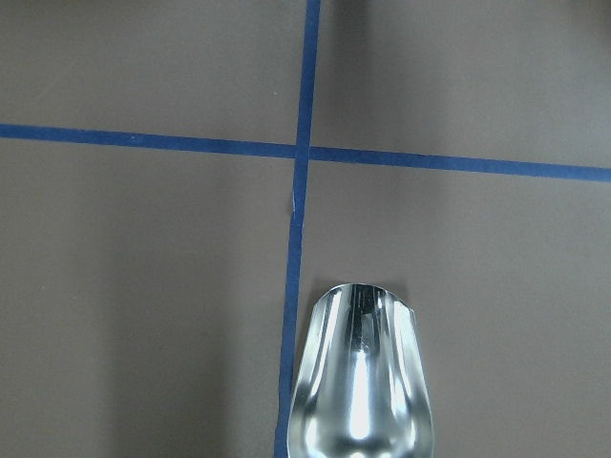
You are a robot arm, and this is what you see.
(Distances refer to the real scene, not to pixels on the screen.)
Kindly provide the distance between the point at x=48, y=56 and the point at x=217, y=242.
=> About 18.3 cm.
Guess how far the point at x=348, y=185 is from the lens.
=> I'd estimate 33.0 cm.
Compute the depth of the point at x=557, y=184 in camera coordinates.
=> The camera is 33.6 cm from the point at x=557, y=184.
I'd like the distance from the camera to the point at x=427, y=311.
=> 33.4 cm, roughly.
Camera distance of the point at x=300, y=142?
=> About 32.8 cm.
Give me the range from the camera to the point at x=48, y=56.
=> The depth is 32.0 cm.
